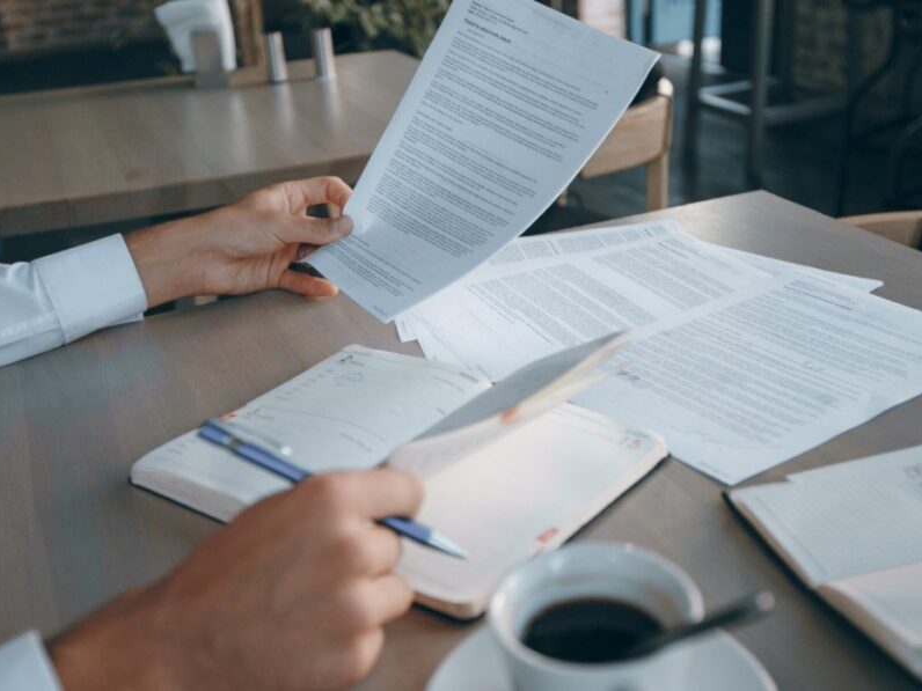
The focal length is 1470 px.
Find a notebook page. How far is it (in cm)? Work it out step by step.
Position in the image: (314, 427)
Opposite edges: (139, 484), (474, 374)
Size in pixels = √((474 - 139)² + (484 - 374)²) = 353 px
True size ≈ 18.2 cm
Distance from the camera = focal length · true size / size in pixels = 1470 · 18.2 / 353 = 75.8 cm
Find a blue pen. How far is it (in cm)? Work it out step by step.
Position in the image: (300, 475)
Opposite edges: (200, 427), (465, 554)
Size in pixels = √((465 - 200)² + (554 - 427)²) = 294 px
True size ≈ 14.2 cm
Distance from the camera = focal length · true size / size in pixels = 1470 · 14.2 / 294 = 71.0 cm
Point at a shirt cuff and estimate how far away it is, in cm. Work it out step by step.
Position in the image: (92, 286)
Opposite edges: (45, 291), (139, 281)
Size in pixels = √((139 - 45)² + (291 - 281)²) = 95 px
True size ≈ 5.8 cm
Distance from the camera = focal length · true size / size in pixels = 1470 · 5.8 / 95 = 89.7 cm
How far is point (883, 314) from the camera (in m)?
0.86
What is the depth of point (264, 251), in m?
0.93
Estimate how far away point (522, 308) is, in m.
0.90
